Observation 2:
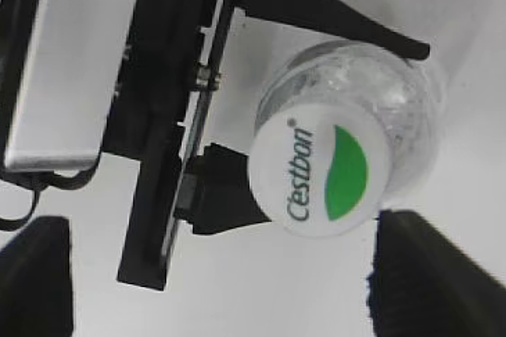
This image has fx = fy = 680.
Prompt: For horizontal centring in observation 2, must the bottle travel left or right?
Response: Left.

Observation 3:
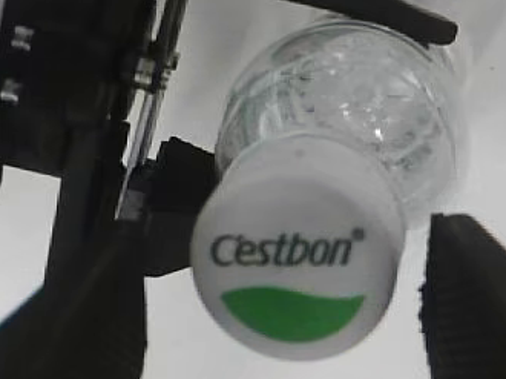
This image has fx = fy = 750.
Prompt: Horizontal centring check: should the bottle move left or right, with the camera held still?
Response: Left.

